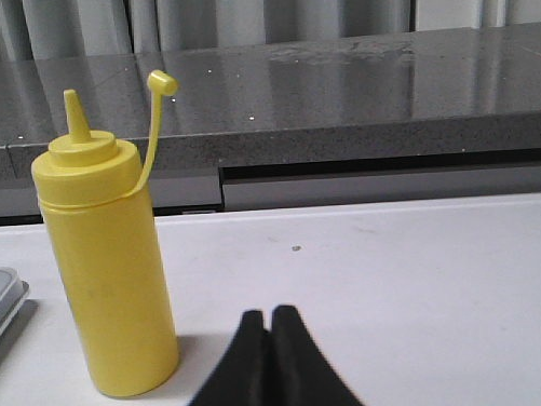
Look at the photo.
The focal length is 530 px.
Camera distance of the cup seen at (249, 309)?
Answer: No cup visible.
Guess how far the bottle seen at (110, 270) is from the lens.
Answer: 0.319 meters.
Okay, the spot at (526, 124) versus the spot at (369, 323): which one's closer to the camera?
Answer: The spot at (369, 323).
